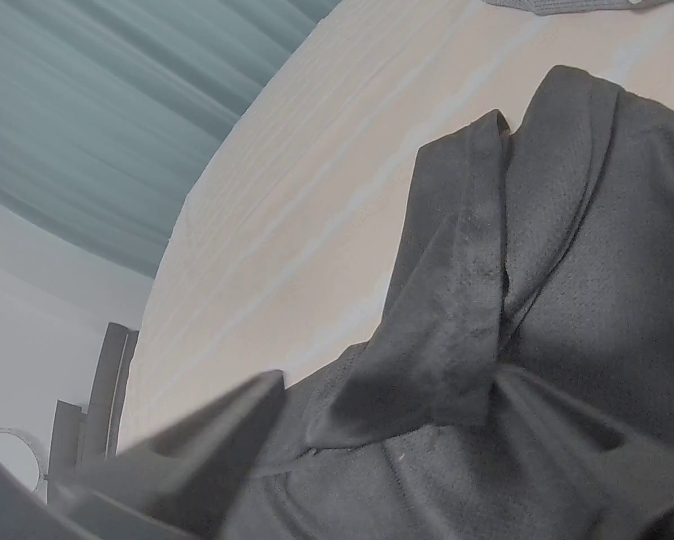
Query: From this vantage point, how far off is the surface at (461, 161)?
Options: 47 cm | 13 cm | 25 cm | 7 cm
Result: 13 cm
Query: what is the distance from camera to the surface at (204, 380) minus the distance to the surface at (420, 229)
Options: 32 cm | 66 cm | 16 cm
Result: 16 cm
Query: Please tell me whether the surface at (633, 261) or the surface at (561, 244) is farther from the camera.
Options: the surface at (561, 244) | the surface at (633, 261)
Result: the surface at (561, 244)
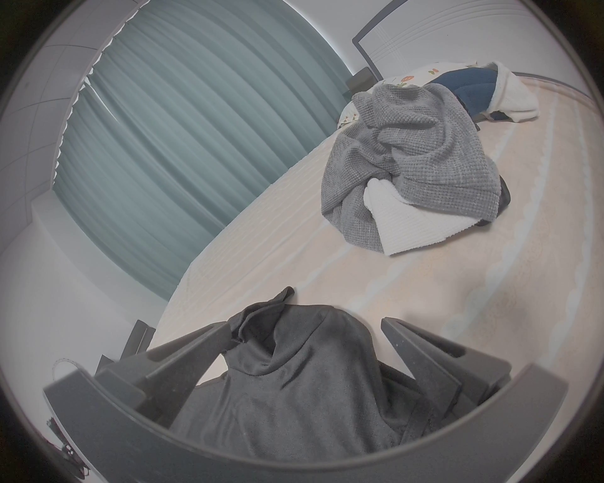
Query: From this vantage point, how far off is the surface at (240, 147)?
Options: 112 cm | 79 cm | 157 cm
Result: 112 cm
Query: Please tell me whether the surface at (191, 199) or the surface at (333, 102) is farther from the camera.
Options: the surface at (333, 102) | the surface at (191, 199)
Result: the surface at (191, 199)
